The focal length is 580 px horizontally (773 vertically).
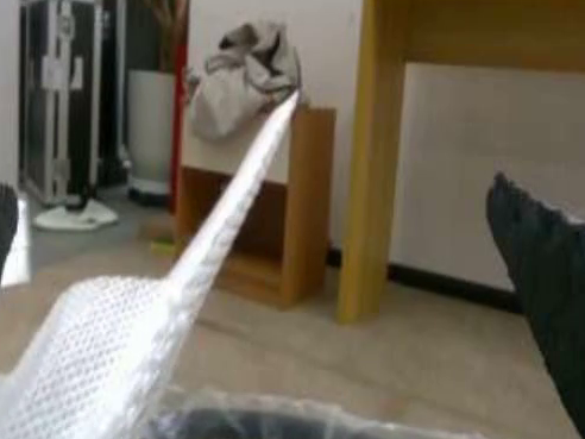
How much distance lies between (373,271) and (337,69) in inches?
22.32

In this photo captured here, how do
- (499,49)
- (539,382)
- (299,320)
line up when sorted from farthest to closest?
(499,49), (299,320), (539,382)

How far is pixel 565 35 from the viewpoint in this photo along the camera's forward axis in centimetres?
173.2

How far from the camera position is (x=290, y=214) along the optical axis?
1.648m

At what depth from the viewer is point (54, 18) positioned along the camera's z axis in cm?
248.9

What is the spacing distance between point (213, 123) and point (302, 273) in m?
0.430

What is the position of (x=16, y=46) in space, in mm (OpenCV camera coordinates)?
(-1100, -518, 2179)

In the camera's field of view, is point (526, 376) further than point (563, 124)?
No

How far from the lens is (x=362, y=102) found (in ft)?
5.251

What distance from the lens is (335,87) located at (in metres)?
2.063

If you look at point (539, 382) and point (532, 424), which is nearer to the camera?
point (532, 424)

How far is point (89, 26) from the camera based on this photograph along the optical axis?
2.603 m

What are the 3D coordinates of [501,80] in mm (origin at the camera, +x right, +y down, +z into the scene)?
(634, -324, 1899)

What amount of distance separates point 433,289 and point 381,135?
495mm

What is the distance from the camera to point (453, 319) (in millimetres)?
1806

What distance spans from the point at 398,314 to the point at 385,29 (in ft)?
2.030

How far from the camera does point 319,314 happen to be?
1.716 m
